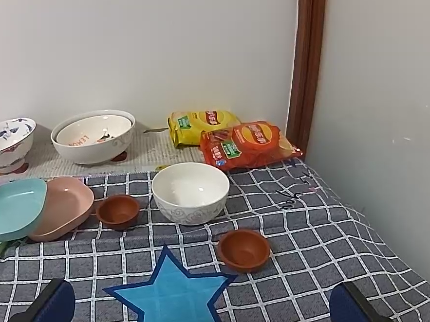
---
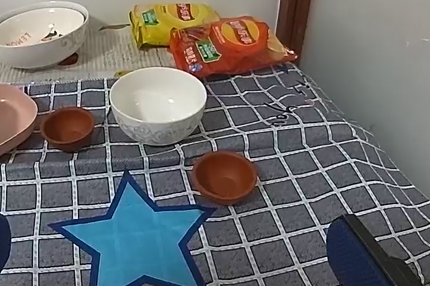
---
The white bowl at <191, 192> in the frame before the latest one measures 0.119m across.
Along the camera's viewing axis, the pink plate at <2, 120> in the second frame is 0.496m out.
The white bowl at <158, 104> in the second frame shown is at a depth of 0.512m.
